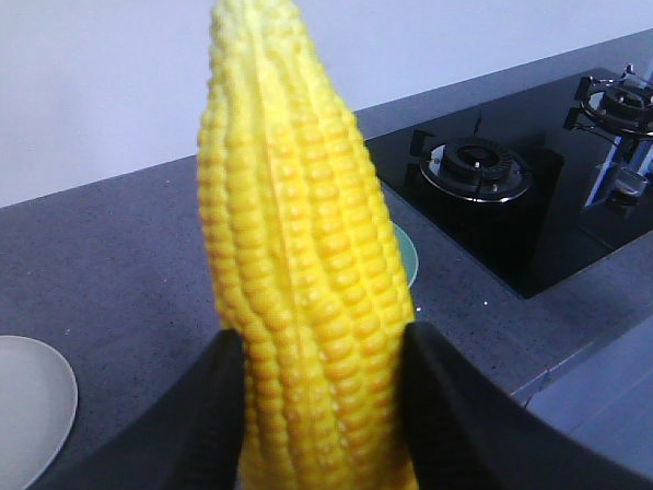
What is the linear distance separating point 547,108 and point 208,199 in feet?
3.451

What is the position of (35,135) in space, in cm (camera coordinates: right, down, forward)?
(-38.4, -14.5, 70.4)

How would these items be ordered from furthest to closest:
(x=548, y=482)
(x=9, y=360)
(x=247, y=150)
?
(x=9, y=360)
(x=247, y=150)
(x=548, y=482)

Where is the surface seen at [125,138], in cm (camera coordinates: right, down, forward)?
(-29.3, -15.5, 77.6)

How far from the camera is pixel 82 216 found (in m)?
0.732

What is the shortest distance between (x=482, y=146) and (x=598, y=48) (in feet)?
2.131

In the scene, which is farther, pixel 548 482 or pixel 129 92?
pixel 129 92

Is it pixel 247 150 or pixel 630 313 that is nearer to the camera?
pixel 247 150

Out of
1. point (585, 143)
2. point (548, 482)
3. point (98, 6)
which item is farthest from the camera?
point (585, 143)

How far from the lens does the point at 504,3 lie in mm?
1054

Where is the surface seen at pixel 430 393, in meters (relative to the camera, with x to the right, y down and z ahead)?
(0.019, 0.027, 0.098)

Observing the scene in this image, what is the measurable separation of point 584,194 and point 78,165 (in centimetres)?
75.7

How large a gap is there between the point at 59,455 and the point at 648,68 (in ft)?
4.357

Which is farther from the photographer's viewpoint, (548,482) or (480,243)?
(480,243)

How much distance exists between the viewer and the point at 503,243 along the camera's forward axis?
29.14 inches

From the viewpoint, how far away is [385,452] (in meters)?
0.114

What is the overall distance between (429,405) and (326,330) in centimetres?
2.4

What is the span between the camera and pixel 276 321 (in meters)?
0.107

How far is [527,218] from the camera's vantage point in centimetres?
78.4

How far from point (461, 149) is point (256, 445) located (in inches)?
31.25

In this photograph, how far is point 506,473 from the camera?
67 mm

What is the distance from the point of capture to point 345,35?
0.887 metres

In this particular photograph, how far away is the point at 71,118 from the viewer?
71.8 cm
